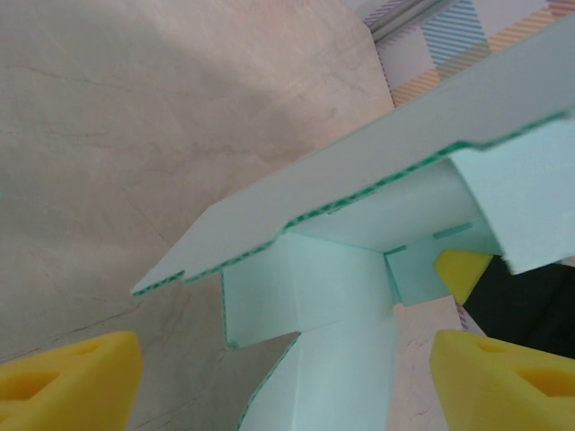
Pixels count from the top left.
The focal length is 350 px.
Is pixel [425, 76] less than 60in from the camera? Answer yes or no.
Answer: Yes.
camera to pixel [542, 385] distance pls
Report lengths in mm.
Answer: 72mm.
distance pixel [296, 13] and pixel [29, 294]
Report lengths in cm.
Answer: 41.1cm.
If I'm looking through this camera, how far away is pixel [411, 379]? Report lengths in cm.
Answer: 35.6cm.
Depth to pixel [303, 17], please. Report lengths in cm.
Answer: 43.0cm.
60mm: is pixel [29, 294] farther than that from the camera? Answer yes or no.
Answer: Yes.
